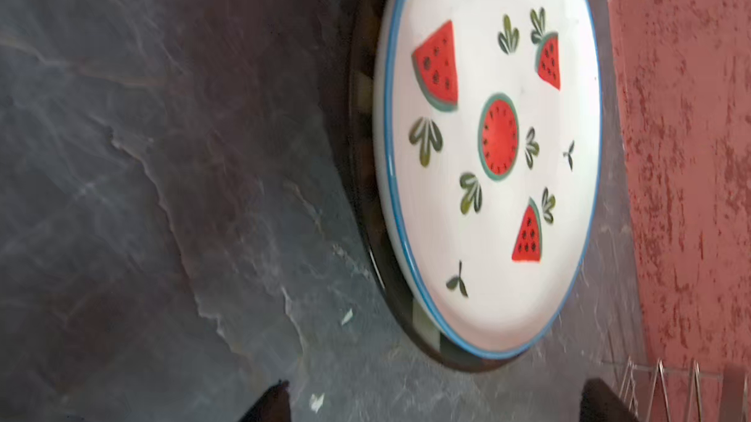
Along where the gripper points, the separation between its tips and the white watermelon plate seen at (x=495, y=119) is 13.3 centimeters.
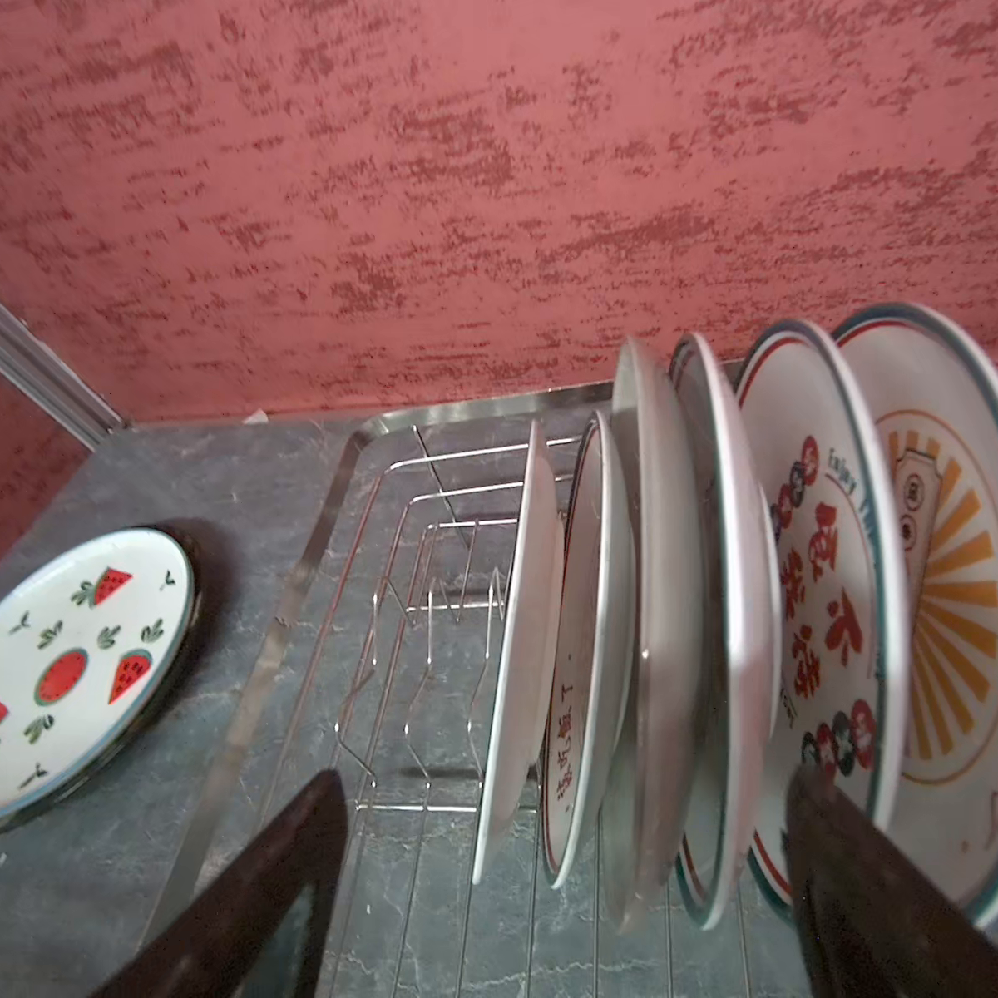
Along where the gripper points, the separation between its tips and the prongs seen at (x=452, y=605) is 25.3 centimeters.
